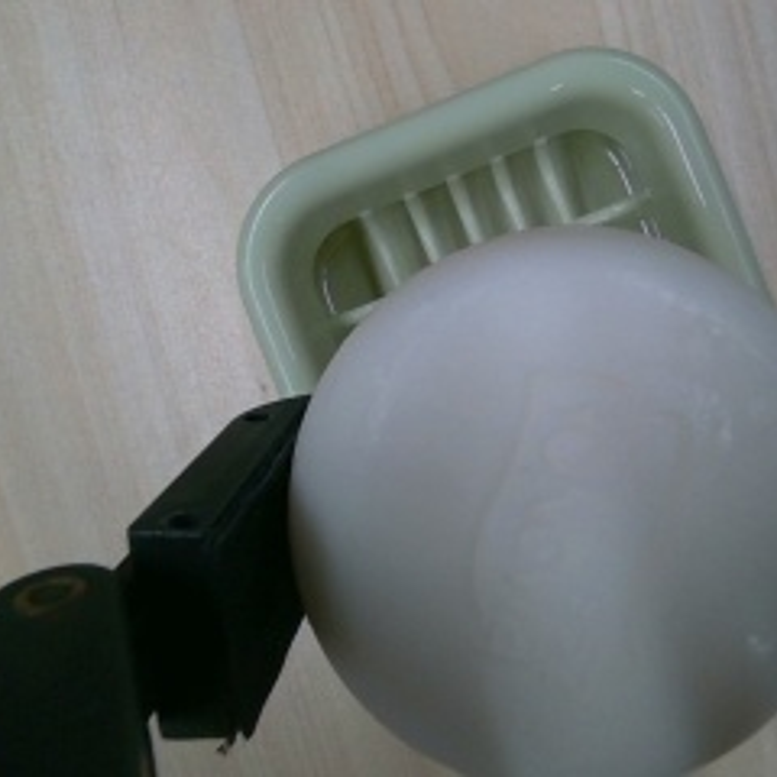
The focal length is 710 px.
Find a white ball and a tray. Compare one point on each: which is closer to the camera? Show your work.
White ball: pixel (571, 513), depth ≈ 6.7 cm
Tray: pixel (480, 179), depth ≈ 12.8 cm
Compare the depths: 6.7 < 12.8
Answer: white ball
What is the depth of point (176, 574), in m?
0.064
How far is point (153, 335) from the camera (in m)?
0.154
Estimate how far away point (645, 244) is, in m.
0.074
